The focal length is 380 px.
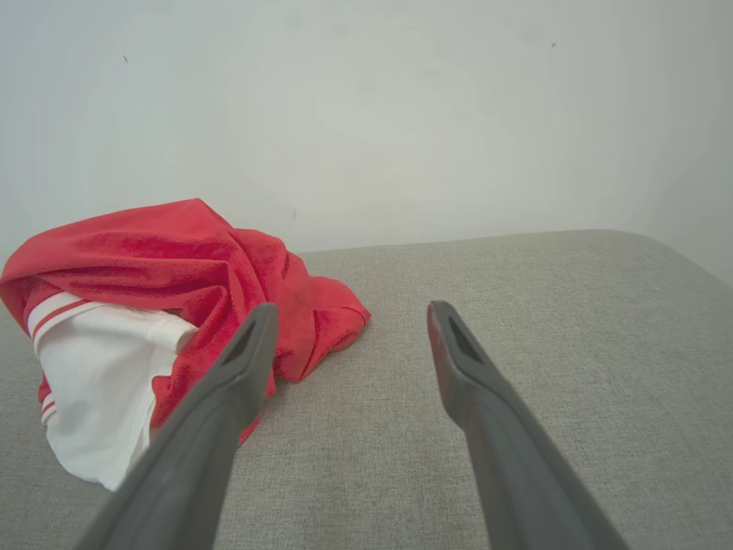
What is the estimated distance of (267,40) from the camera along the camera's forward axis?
510mm

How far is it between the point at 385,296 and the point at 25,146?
635 mm

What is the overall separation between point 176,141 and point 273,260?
0.43 m

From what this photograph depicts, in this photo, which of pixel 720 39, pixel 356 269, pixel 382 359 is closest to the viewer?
pixel 382 359

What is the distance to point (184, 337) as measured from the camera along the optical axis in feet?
0.67

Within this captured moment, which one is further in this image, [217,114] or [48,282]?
[217,114]

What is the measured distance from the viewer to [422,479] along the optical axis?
7.77 inches

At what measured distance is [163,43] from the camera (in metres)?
0.51

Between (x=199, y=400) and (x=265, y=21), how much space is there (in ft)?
1.84

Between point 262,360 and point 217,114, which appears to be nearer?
point 262,360

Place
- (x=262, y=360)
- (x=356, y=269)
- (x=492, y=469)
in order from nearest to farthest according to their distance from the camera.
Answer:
(x=492, y=469), (x=262, y=360), (x=356, y=269)

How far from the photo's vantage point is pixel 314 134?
56.2 cm

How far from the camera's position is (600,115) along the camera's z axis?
0.54 metres

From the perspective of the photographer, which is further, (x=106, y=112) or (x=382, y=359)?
(x=106, y=112)

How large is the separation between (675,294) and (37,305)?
1.584 ft

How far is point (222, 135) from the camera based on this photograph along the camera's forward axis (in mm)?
565

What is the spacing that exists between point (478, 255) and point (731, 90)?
18.15 inches

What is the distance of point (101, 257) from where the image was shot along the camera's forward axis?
206 mm

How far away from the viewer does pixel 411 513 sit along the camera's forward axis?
7.19 inches

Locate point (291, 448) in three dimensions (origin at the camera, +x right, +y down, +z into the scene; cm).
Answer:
(-4.6, 10.6, 21.9)

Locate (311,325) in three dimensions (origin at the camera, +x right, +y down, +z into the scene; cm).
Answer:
(-3.9, 3.6, 26.5)

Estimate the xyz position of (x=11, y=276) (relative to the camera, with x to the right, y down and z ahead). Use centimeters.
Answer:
(-19.6, 0.0, 19.9)

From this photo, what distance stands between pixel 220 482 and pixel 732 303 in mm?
430
